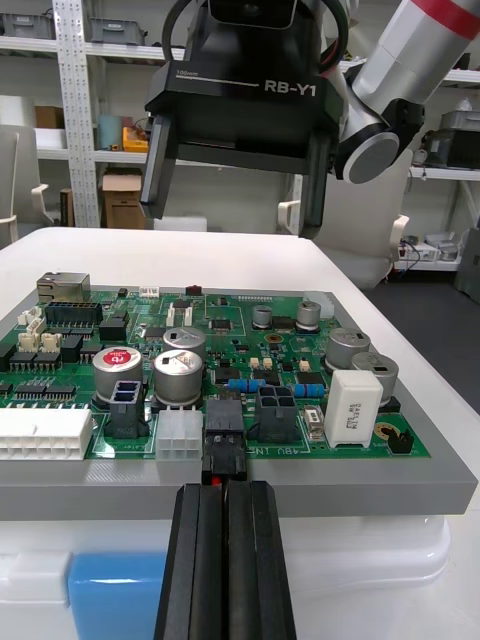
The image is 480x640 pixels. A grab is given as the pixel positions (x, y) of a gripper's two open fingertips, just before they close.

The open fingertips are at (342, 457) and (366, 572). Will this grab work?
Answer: No

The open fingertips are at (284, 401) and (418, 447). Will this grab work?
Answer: Yes

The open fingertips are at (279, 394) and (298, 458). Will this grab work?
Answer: Yes

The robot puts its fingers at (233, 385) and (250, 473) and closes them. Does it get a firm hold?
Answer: No

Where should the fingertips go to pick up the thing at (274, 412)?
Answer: [[249, 375], [312, 491]]

